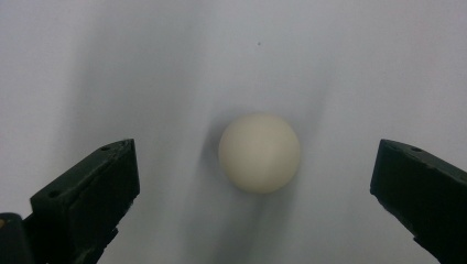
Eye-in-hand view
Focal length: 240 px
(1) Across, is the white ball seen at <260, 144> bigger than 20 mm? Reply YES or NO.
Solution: YES.
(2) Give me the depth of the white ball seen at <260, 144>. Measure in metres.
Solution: 0.101
